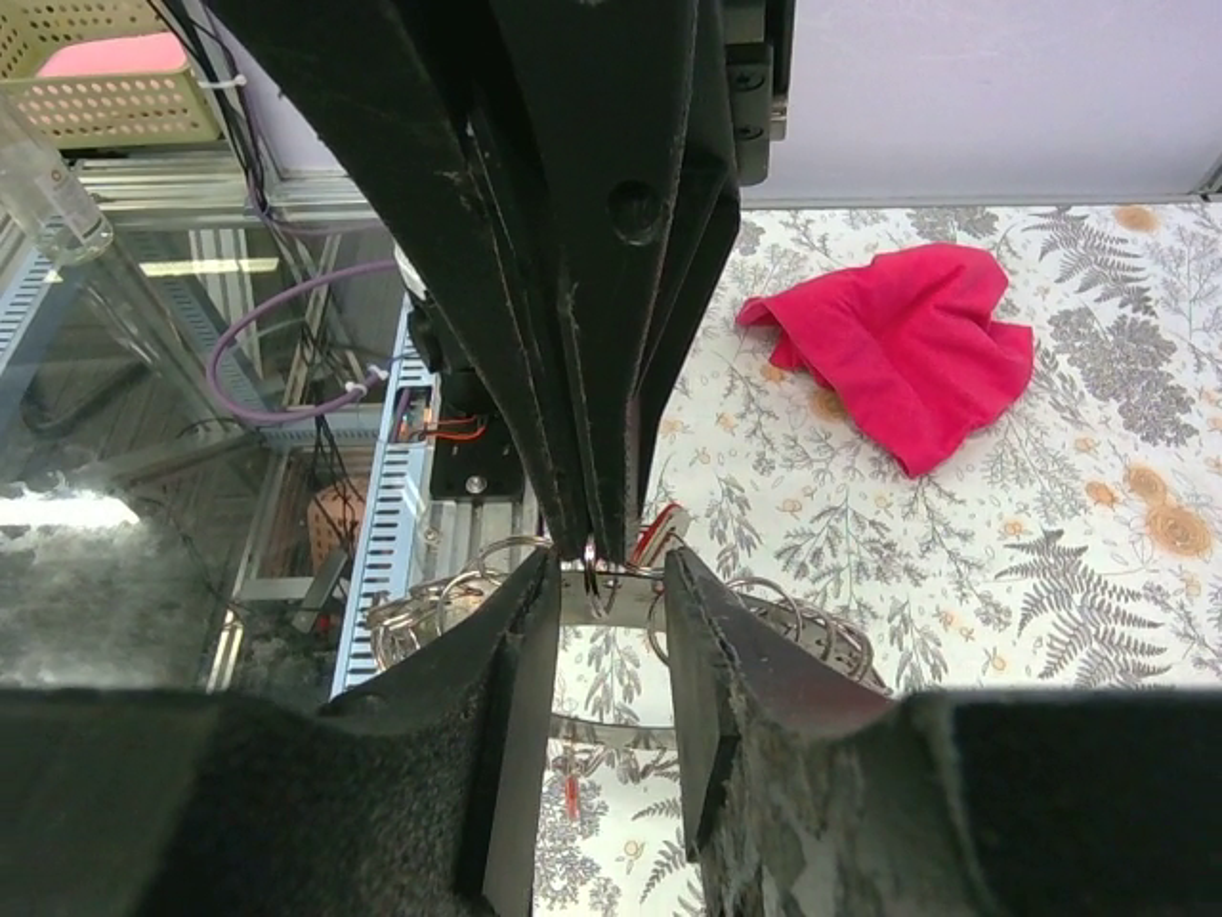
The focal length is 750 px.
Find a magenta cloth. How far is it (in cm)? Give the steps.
Position in the image: (907, 346)
Edges: (845, 268), (988, 425)
Span in the image = sqrt((988 - 845)^2 + (425 - 268)^2) = 212 px
Physical span: about 16.3 cm
Distance = focal length * physical span / span in the image = 750 * 16.3 / 212 = 57.7 cm
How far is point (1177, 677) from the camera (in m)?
0.484
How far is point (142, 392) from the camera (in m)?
0.622
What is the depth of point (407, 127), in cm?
9.1
